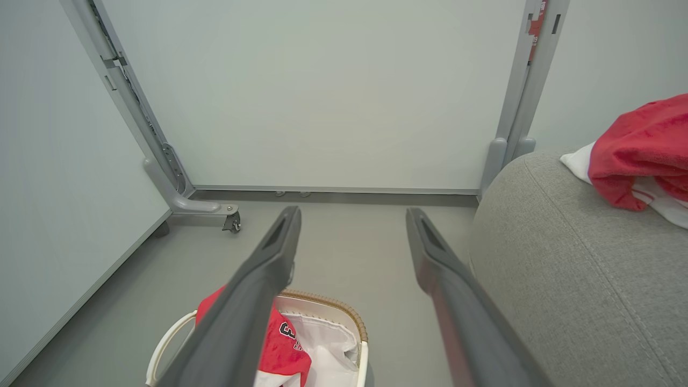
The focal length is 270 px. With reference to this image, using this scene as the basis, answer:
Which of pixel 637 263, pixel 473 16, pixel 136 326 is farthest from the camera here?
pixel 136 326

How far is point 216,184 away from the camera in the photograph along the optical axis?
0.898 meters

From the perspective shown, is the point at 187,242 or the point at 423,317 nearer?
the point at 423,317

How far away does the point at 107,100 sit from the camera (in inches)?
24.02

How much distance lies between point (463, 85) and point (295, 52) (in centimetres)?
39.8

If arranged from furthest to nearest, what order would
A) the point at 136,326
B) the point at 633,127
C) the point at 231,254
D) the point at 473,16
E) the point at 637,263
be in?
the point at 231,254 → the point at 136,326 → the point at 473,16 → the point at 633,127 → the point at 637,263

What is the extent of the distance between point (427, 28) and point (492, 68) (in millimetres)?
168

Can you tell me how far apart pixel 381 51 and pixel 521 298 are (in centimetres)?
54.0

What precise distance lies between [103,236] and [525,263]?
2.790 feet

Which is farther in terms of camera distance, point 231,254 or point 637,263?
point 231,254

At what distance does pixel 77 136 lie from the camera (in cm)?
55.1

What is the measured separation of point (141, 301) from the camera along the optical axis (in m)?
0.650

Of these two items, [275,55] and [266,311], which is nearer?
[266,311]

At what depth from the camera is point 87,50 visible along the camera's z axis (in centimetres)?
56.1

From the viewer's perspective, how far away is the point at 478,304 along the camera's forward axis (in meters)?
0.067

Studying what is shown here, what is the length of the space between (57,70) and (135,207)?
13.65 inches

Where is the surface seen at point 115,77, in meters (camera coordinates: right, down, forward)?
(-0.587, -0.297, 0.655)

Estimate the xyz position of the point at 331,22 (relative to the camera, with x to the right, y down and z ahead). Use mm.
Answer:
(-27, -372, 570)

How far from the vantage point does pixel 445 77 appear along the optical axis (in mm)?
598

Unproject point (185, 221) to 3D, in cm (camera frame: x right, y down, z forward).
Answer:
(-53.7, 9.9, 88.9)

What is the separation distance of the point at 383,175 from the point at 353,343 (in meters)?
0.469

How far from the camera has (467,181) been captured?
739 mm

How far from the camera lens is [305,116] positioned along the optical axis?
0.706m
